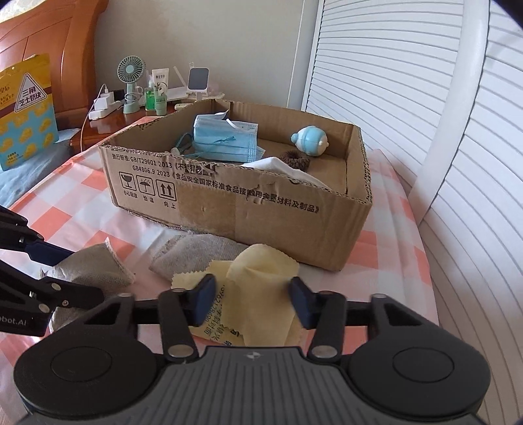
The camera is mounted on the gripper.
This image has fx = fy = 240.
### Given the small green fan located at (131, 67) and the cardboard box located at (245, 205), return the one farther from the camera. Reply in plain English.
The small green fan lies farther out.

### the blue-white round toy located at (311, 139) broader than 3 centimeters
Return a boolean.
True

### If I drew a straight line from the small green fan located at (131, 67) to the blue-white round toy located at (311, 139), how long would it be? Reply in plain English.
Roughly 71.7 centimeters.

